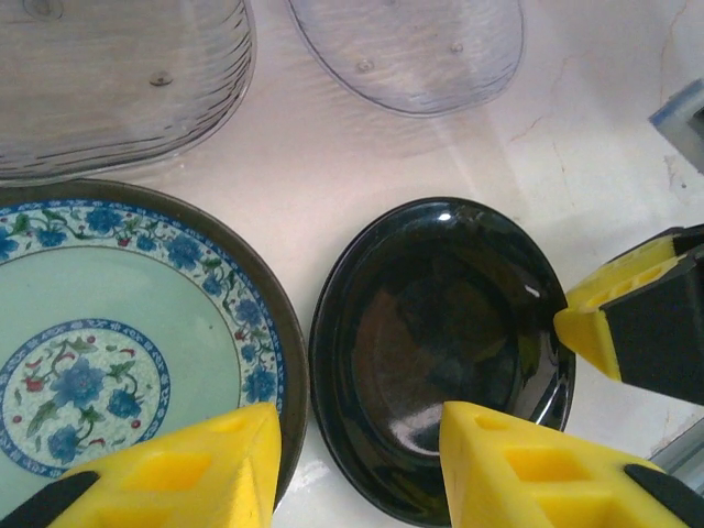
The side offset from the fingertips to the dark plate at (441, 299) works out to 4 centimetres right.
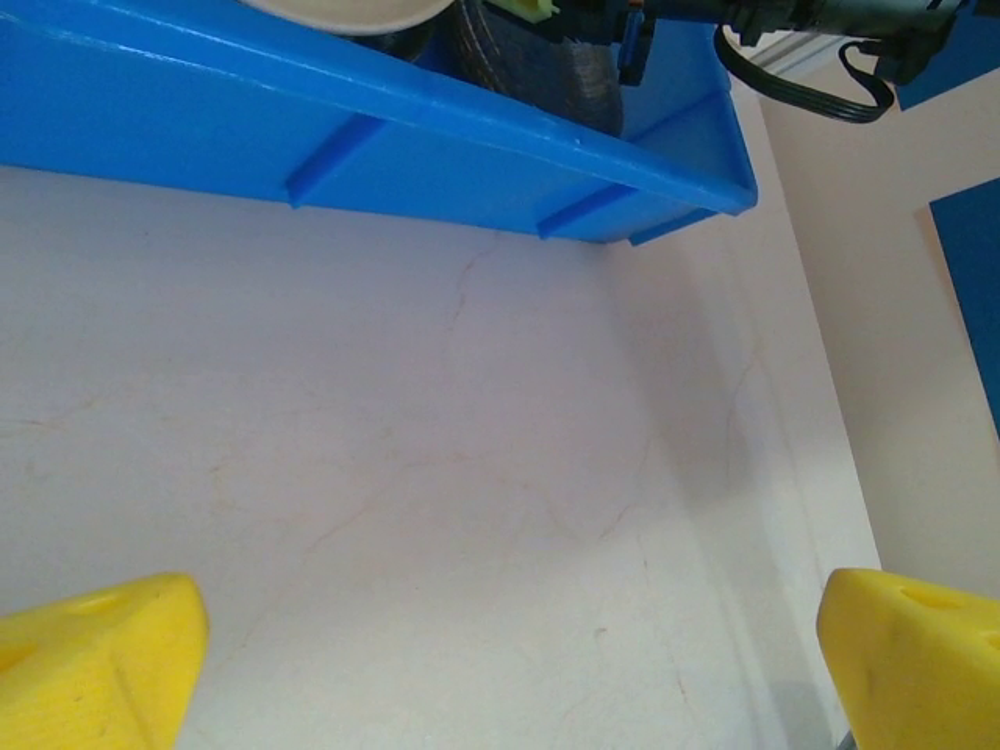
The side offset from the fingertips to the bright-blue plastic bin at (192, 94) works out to 8 centimetres left.
